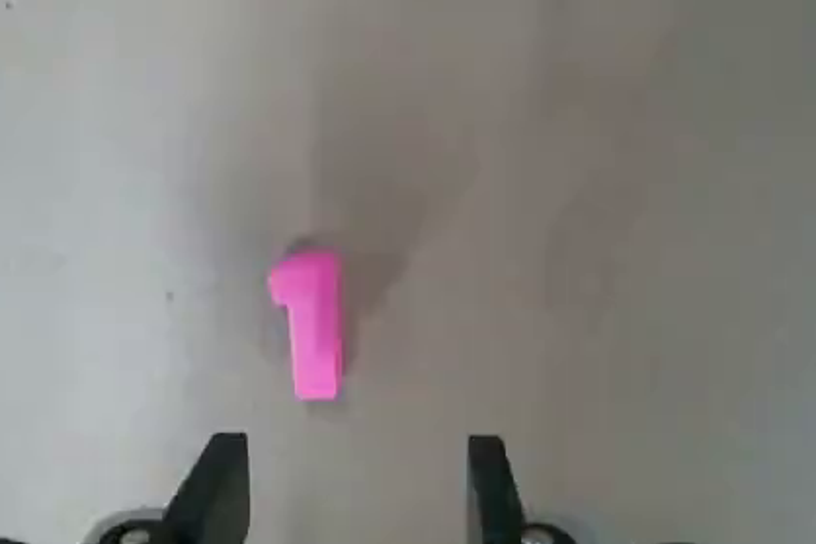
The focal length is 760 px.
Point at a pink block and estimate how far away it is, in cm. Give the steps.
Position in the image: (307, 277)
Opposite edges: (304, 250), (309, 398)
Span in the image = √((309 − 304)² + (398 − 250)²) = 148 px
True span ≈ 3.9 cm
Depth = focal length × true span / span in the image = 760 × 3.9 / 148 = 20.0 cm
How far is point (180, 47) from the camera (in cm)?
18.7
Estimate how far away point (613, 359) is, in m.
0.201
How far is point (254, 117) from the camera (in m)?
0.191
